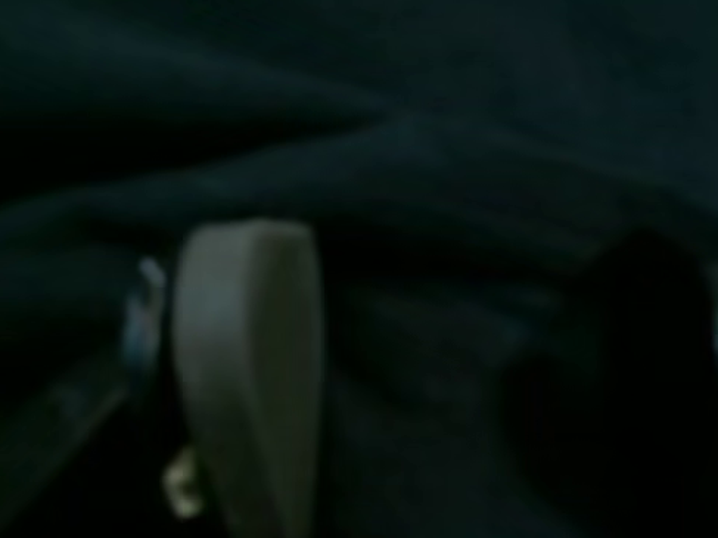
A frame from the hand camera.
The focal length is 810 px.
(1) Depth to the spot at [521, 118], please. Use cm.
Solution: The depth is 12.2 cm.
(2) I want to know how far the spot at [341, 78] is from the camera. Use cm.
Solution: That's 13.0 cm.
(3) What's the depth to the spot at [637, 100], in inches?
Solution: Roughly 4.7 in.
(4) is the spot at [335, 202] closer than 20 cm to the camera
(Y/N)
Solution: Y.
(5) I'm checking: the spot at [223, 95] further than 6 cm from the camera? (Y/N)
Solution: Y.
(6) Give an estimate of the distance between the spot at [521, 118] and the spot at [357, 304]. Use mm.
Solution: My estimate is 38 mm.
